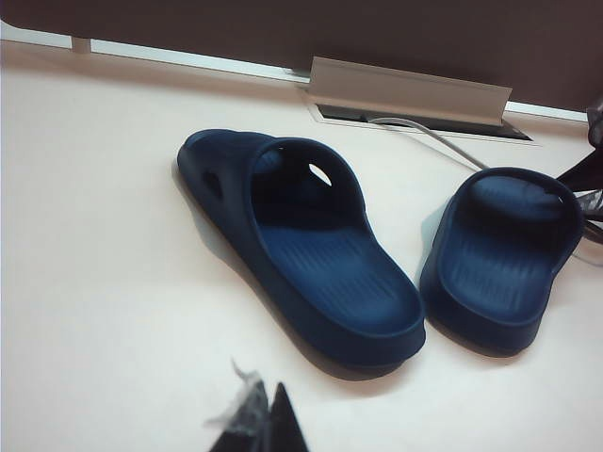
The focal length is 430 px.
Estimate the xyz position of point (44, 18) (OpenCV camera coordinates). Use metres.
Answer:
(-0.338, -0.267, 0.545)

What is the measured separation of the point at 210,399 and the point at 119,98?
0.397m

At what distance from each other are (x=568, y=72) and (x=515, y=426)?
2.428ft

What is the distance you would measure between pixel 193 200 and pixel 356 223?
0.462 ft

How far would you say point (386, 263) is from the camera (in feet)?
1.016

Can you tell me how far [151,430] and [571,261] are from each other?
407mm

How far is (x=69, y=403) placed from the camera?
208 mm

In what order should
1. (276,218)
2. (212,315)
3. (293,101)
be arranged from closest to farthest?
(212,315) → (276,218) → (293,101)

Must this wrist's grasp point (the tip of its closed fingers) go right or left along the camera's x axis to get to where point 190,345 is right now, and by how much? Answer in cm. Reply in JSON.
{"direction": "left", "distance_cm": 6.0}

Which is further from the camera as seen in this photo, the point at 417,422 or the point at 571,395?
the point at 571,395

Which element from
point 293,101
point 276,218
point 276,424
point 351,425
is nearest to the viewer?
point 276,424

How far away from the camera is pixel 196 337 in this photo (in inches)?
10.02

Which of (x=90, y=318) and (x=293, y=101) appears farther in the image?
(x=293, y=101)

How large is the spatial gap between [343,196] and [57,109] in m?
0.314

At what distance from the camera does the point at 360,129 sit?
0.585 meters

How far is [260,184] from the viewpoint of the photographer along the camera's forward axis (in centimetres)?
35.6

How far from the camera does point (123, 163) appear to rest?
38.8cm

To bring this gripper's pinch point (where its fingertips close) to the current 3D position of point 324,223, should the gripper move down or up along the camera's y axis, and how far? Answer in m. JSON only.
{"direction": "up", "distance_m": 0.041}

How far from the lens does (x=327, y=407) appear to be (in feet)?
0.774

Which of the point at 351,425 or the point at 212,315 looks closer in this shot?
the point at 351,425

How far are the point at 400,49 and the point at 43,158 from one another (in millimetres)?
529

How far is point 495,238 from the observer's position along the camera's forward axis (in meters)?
0.378

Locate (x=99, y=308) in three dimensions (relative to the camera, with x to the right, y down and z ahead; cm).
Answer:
(-12.5, 4.9, 25.7)

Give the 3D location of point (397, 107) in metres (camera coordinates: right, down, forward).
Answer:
(0.143, -0.195, 0.698)

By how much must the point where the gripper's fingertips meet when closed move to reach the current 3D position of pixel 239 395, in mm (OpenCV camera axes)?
(-28, 52, 136)

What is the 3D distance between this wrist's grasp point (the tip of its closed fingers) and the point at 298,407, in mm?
150

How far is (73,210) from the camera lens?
32.3 centimetres
